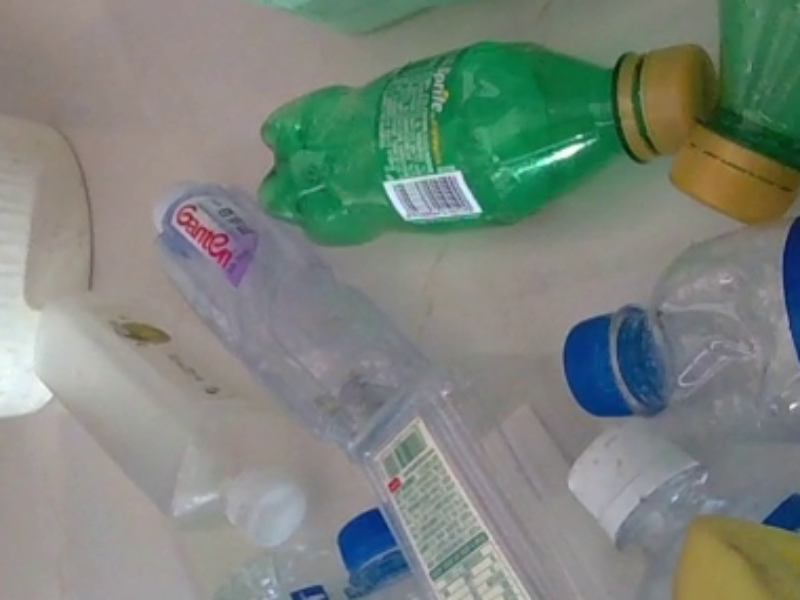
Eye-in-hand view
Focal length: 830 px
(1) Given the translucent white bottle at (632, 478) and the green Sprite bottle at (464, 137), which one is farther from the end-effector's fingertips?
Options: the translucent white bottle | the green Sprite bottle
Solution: the green Sprite bottle
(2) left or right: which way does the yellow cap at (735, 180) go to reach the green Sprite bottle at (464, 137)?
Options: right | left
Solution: left
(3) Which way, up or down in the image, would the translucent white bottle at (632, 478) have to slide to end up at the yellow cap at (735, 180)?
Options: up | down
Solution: up
